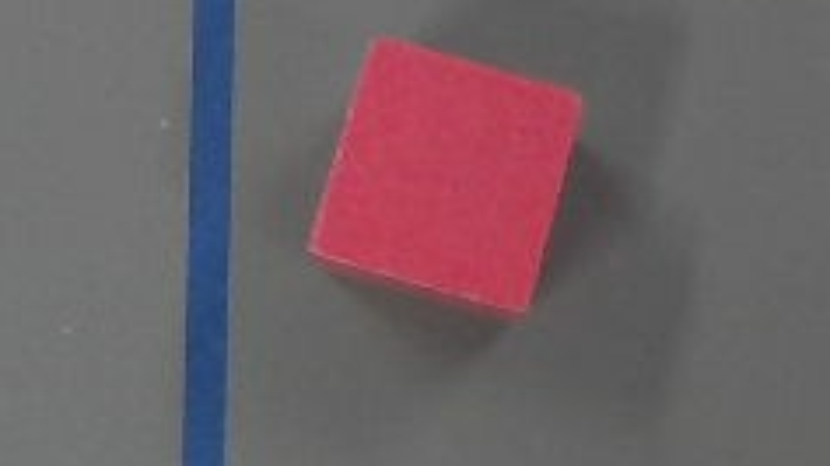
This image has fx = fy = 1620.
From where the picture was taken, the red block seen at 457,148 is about 35.7 centimeters away.
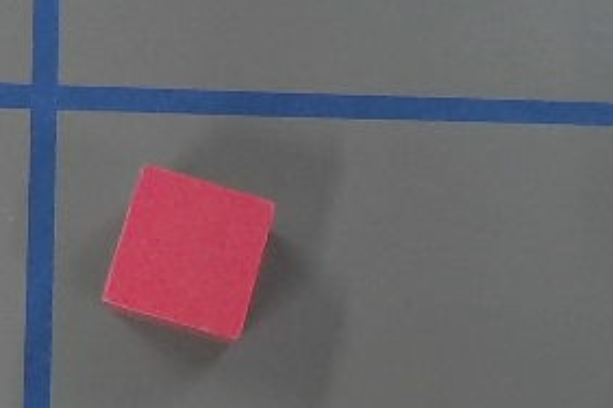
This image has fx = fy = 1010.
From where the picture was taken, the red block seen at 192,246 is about 35.1 centimeters away.
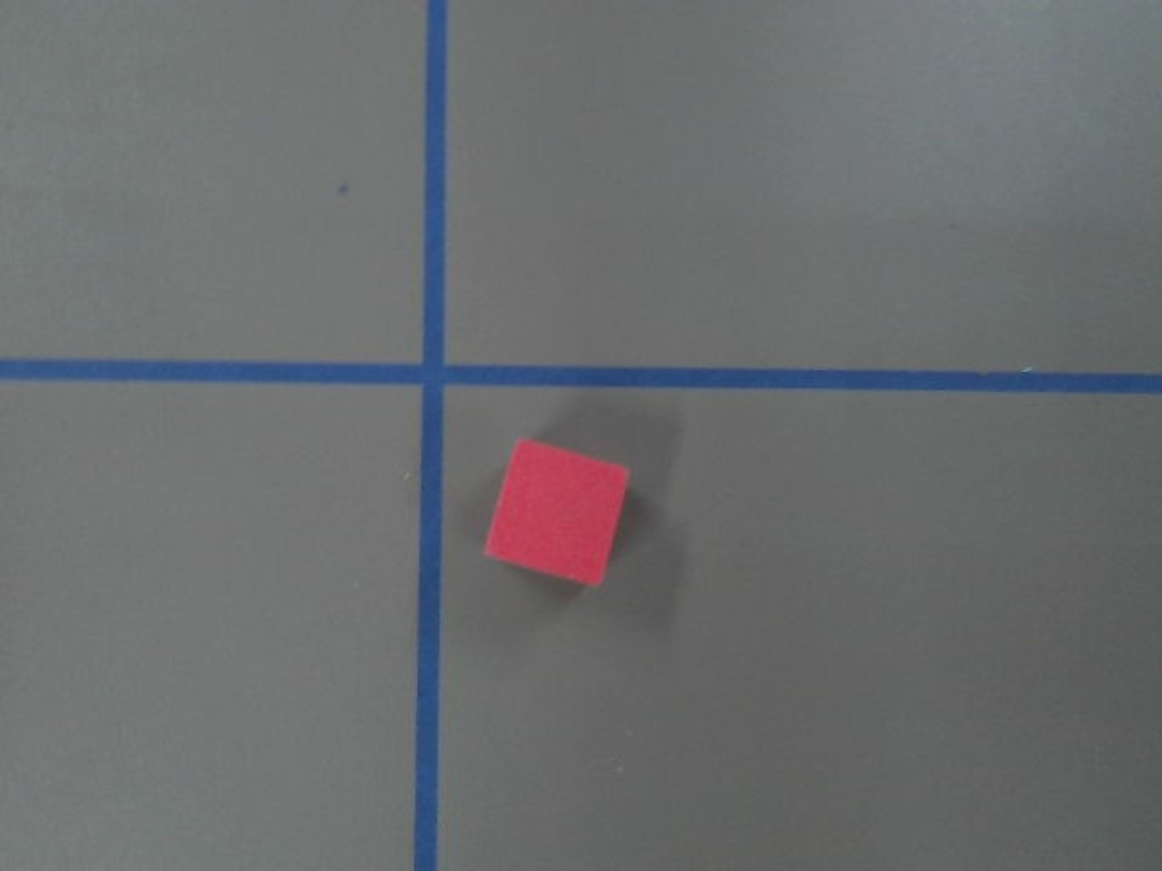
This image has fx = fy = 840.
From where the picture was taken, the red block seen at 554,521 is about 33.0 centimeters away.
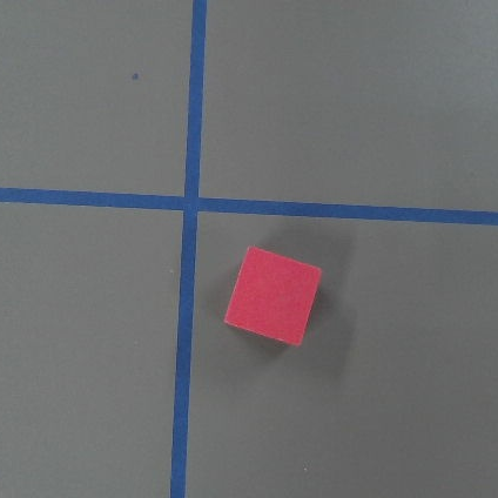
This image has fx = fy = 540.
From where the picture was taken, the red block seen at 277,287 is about 33.9 centimeters away.
